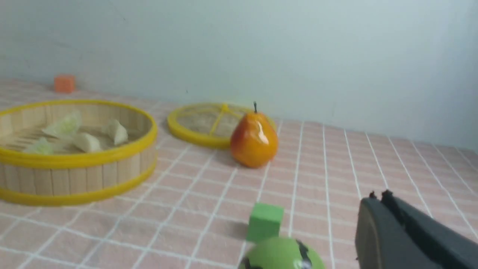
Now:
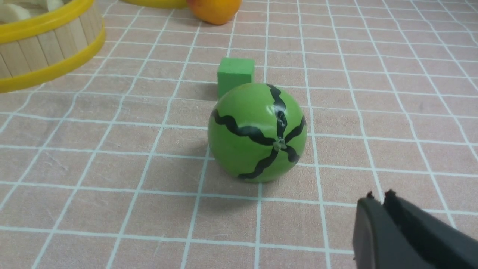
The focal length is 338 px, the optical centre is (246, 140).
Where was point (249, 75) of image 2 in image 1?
[278, 222]
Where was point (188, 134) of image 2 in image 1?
out of view
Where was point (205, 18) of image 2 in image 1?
[243, 162]
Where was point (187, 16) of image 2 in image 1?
[226, 157]
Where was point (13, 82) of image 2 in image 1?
[69, 199]
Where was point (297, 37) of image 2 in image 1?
[322, 188]
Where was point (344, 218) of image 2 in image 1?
out of view
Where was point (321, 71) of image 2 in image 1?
[344, 225]
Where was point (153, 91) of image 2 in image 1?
[188, 223]
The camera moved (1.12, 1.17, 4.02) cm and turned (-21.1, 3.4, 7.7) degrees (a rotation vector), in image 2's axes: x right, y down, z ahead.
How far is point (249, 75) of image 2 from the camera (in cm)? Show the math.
Same point in image 1: (278, 222)
Lens distortion: small
With the camera's turn undone = (278, 222) rotated by (21.1, -3.4, -7.7) degrees = (259, 92)
Parallax in y = 92 - 75 = 17 px
Pixels from centre = 92 - 140 = -48 px
Depth = (focal length · move down - pixels from centre · move ahead) / parallax = (338 · 1.17 - (-48) · 4.02) / 17 = (395.46 - (-192.96)) / 17 = 588.42 / 17 = 34.6 cm
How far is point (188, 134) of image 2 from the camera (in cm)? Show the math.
Same point in image 1: out of view, so can't triangulate
Depth by eye ≈ 32.3 cm
